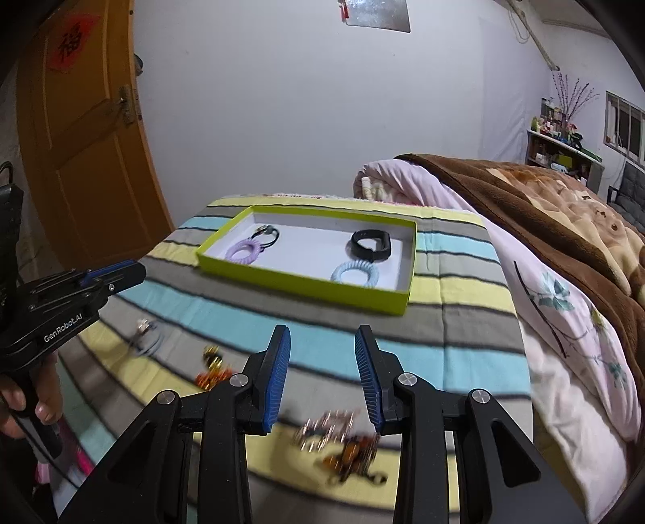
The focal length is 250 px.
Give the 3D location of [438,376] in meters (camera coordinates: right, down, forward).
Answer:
(0.104, 0.093, 0.187)

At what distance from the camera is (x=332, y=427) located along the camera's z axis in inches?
6.53

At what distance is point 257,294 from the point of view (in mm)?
290

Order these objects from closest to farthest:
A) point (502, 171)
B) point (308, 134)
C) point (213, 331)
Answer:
point (213, 331), point (502, 171), point (308, 134)

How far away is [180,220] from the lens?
4.336ft

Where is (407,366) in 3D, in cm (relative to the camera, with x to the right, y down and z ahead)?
(7.8, 8.6, 20.1)

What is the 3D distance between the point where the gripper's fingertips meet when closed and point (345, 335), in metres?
0.112

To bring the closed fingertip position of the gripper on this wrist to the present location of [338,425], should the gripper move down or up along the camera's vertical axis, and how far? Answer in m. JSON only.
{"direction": "down", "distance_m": 0.084}

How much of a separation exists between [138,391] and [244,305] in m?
0.163

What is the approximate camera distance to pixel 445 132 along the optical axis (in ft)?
4.279

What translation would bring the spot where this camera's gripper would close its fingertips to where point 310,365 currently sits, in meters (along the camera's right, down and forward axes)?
(-0.011, 0.049, 0.084)

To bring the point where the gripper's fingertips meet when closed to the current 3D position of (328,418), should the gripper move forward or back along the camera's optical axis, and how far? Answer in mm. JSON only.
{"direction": "forward", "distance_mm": 43}

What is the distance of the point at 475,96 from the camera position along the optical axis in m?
1.151

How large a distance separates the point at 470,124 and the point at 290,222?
170.0 cm

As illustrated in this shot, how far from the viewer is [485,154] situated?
4.768ft

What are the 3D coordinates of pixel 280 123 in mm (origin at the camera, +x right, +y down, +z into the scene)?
(-210, -778, 1128)

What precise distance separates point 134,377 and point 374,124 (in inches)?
58.70

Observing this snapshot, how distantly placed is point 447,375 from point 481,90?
76.73 inches

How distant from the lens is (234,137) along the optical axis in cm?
111.6

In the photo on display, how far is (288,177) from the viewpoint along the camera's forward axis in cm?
132.3

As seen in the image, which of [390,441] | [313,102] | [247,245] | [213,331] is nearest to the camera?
[390,441]

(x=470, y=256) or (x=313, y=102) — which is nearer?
(x=470, y=256)

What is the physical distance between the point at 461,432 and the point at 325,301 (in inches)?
8.51

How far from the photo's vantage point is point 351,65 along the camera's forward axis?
98.2cm

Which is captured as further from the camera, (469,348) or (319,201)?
(319,201)

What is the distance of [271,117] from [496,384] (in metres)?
1.362

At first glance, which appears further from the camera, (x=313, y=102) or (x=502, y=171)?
(x=313, y=102)
